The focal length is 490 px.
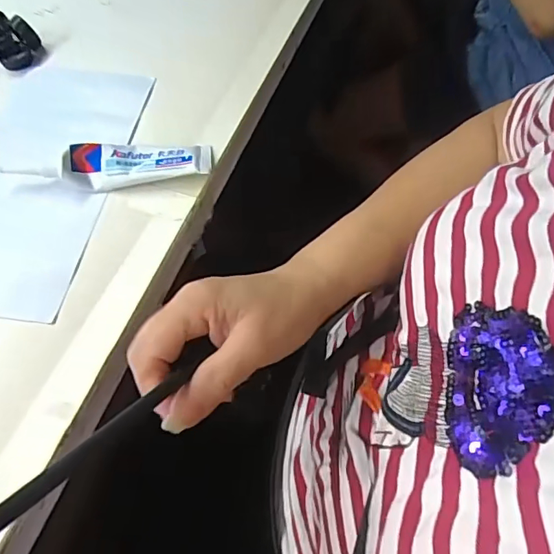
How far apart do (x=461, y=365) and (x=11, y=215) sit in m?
0.327

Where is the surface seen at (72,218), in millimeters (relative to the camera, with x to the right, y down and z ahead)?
(-150, -44, 360)

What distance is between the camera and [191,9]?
48.1 cm

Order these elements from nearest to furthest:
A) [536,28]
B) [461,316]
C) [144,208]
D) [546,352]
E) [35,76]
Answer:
[546,352] < [461,316] < [144,208] < [35,76] < [536,28]

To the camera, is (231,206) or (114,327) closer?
(114,327)

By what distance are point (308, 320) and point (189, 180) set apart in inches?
5.99

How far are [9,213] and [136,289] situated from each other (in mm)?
125

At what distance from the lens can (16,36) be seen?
43.7 centimetres

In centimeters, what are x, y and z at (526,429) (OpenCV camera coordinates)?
(9.3, 5.6, 18.5)

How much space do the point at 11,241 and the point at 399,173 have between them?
288mm

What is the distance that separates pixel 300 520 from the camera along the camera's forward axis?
0.355m

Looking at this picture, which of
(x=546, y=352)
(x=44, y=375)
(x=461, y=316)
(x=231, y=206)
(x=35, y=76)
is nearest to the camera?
(x=546, y=352)

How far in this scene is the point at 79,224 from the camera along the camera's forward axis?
35.9cm

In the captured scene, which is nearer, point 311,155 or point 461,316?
point 461,316

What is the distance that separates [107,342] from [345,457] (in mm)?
161

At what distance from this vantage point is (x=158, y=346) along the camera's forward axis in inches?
9.86

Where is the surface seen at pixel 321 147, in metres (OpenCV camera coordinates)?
(0.071, -0.206, 0.751)

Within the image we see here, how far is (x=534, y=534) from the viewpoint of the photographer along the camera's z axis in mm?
163

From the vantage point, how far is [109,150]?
1.190 ft

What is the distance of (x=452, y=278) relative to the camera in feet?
0.786

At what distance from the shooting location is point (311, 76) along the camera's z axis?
0.726 metres

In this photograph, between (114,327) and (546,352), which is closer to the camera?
(546,352)

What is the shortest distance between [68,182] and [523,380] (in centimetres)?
32.0
